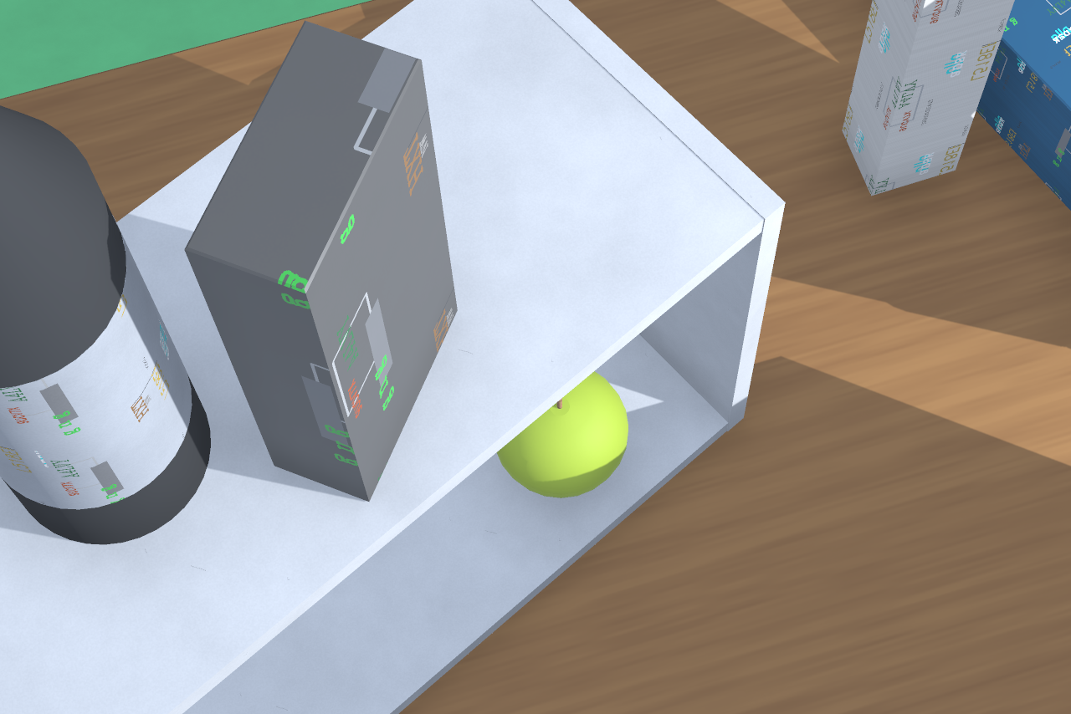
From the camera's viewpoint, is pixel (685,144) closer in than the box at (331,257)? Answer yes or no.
No.
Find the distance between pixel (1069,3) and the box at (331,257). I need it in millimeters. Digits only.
553
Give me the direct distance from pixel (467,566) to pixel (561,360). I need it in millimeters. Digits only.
224
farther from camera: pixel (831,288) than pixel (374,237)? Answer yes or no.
Yes.
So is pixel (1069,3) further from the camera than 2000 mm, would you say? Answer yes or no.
No.
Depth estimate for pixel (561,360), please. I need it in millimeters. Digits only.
760
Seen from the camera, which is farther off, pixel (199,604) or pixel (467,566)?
pixel (467,566)
